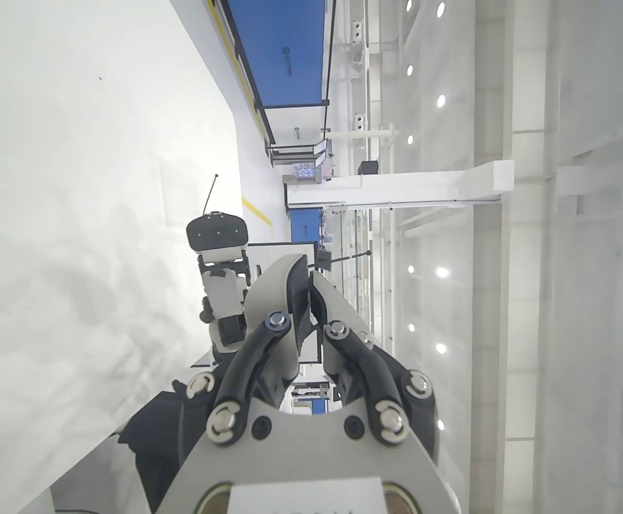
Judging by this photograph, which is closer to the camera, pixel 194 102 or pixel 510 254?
pixel 194 102

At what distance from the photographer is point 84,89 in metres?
0.203

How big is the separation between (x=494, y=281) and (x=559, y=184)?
1.468 meters

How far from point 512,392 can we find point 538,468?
93.5 cm

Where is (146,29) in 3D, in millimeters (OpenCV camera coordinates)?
(-216, -321, 280)

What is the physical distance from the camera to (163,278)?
304 millimetres

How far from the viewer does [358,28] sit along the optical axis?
409.9 cm

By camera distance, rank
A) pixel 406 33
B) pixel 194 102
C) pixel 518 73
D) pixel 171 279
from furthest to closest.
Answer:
pixel 406 33, pixel 518 73, pixel 194 102, pixel 171 279

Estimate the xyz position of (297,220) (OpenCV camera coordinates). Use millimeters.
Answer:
(-226, -981, 4197)

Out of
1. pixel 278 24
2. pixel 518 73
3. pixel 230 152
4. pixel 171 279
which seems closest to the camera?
pixel 171 279

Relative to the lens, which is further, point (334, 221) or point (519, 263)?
point (334, 221)

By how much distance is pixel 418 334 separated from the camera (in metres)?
4.787

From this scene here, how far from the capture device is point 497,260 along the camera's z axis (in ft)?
11.045

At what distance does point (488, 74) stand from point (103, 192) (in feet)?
15.472

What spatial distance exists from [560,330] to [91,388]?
365.5 centimetres

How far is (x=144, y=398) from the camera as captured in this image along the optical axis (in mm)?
261

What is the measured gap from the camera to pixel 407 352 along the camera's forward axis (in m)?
5.163

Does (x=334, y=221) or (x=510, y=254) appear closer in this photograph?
(x=510, y=254)

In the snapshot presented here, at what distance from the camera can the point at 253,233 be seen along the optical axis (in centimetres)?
242.0

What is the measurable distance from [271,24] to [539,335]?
4.282 m

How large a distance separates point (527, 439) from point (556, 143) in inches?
145.23

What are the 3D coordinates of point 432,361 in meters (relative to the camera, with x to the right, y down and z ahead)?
(2.404, 1.753, 4.253)

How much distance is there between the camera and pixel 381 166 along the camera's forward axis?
15.284 feet
